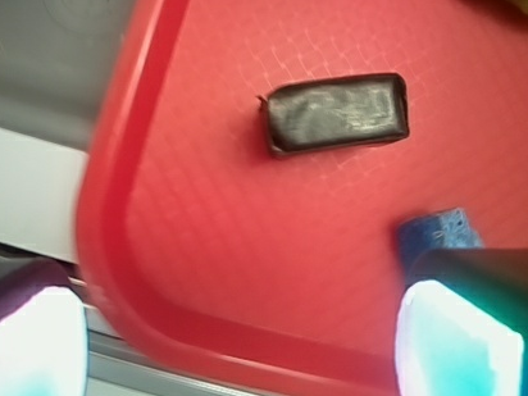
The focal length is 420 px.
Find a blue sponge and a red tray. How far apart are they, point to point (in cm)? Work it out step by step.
Blue sponge: at (444, 230), depth ≈ 15.8 cm
Red tray: at (244, 265), depth ≈ 18.1 cm
Gap in the image plane ≈ 7.8 cm
Depth gap = 18.1 − 15.8 = 2.3 cm
Straight-line distance = √(gap in the image plane² + depth gap²) = √(7.8² + 2.3²) = 8.1 cm
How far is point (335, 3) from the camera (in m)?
0.19
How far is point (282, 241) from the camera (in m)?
0.18
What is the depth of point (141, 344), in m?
0.17
